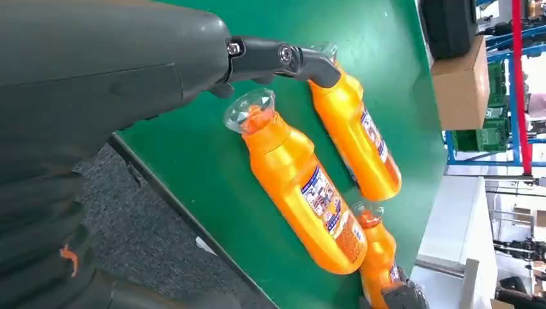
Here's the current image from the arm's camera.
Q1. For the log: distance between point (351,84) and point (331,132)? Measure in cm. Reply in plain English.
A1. They're about 7.4 cm apart.

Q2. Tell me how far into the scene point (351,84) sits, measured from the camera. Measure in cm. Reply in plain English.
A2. The camera is 38.1 cm from point (351,84).

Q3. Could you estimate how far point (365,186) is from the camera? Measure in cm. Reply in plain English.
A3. Approximately 45.9 cm.

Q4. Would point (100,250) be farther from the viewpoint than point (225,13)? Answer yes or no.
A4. Yes

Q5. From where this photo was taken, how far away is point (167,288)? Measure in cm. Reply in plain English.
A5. The depth is 101.6 cm.

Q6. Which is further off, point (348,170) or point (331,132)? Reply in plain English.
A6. The more distant is point (348,170).

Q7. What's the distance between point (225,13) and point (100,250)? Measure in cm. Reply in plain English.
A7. 88.4 cm

